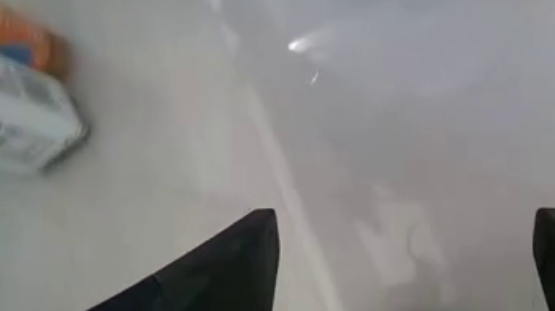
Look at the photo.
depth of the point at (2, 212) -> The point at (2, 212) lies at roughly 13.3 inches from the camera.
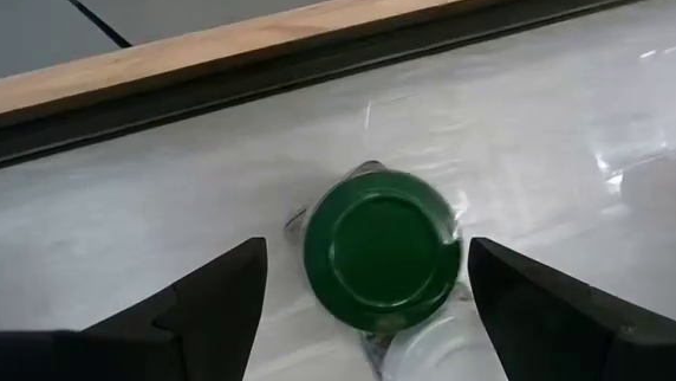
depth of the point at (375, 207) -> The point at (375, 207) lies at roughly 4.1 inches from the camera.
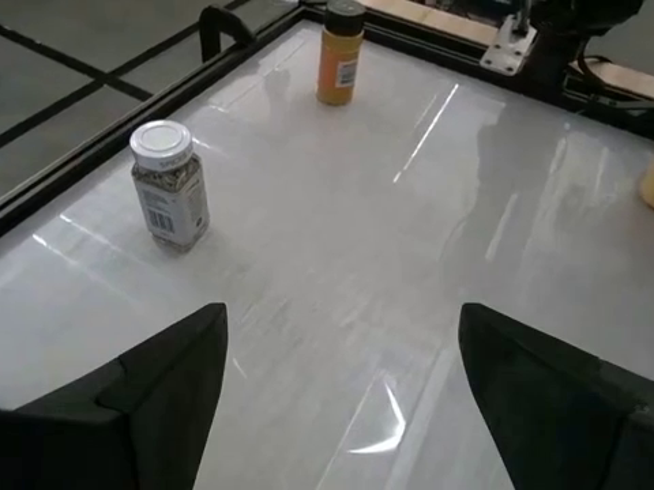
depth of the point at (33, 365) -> The point at (33, 365) lies at roughly 12.4 inches from the camera.
